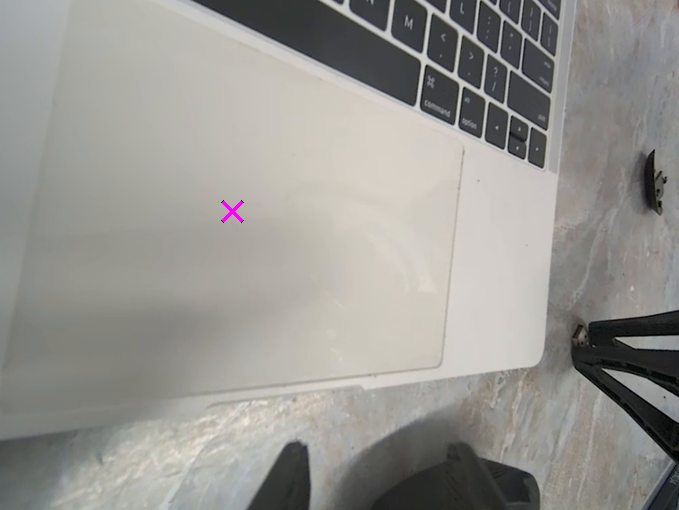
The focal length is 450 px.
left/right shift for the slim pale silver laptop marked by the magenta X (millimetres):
40 left
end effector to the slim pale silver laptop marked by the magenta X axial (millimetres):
45
